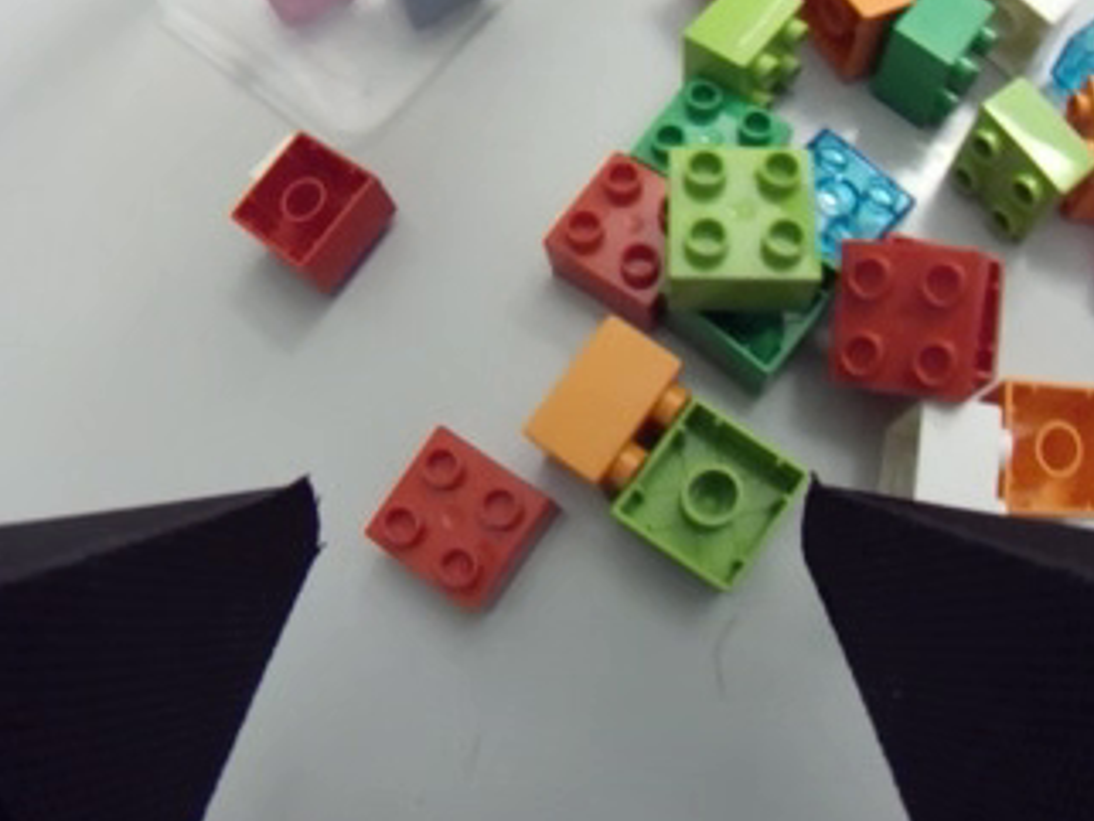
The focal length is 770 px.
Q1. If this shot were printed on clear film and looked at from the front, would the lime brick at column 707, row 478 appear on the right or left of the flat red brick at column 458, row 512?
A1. Right.

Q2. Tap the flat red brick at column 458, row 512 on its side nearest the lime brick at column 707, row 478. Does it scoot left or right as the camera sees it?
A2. Left.

